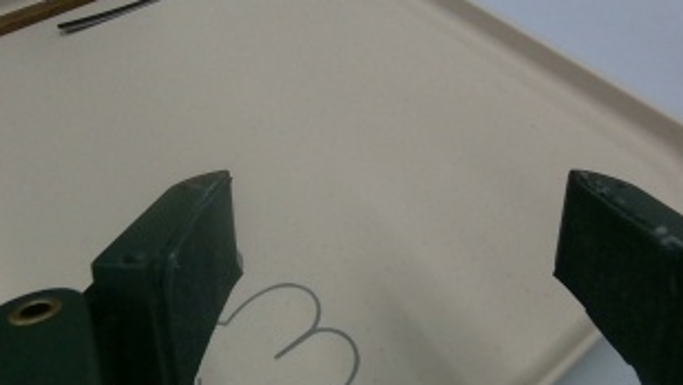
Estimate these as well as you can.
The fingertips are 68 mm off the table.
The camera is 161 mm above the table.
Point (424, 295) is 0 mm above the table.
